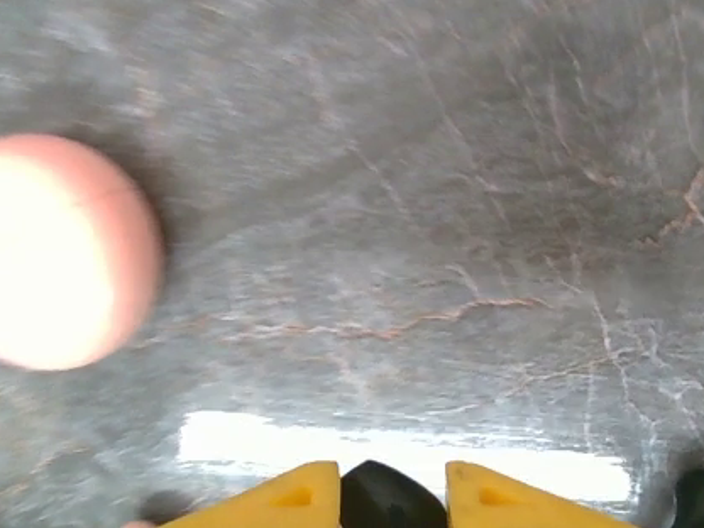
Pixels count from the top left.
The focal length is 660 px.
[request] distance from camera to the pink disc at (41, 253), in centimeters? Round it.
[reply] I'd say 13 cm.
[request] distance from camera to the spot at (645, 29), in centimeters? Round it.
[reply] I'd say 11 cm.
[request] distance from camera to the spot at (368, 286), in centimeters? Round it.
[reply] I'd say 14 cm.
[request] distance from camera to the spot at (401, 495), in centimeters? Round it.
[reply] I'd say 9 cm.
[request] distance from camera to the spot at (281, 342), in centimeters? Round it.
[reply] I'd say 14 cm.
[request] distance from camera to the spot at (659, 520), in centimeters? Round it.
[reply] I'd say 13 cm.
